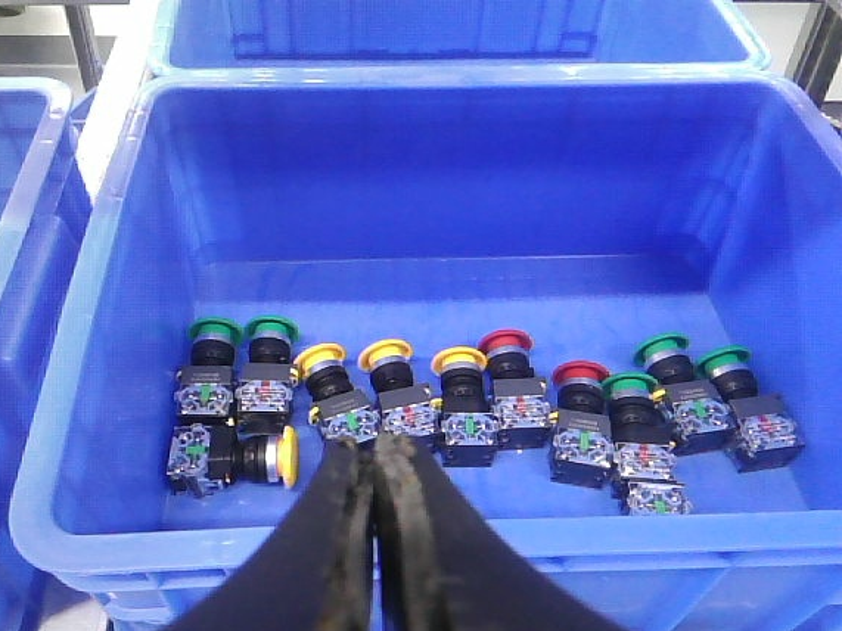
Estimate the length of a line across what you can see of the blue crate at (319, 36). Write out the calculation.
True size ≈ 42.0 cm
Opposite edges: (155, 37), (750, 30)
Size in pixels = √((750 - 155)² + (37 - 30)²) = 595 px
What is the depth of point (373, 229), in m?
0.56
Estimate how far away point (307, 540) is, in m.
0.08
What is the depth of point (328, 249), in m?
0.57
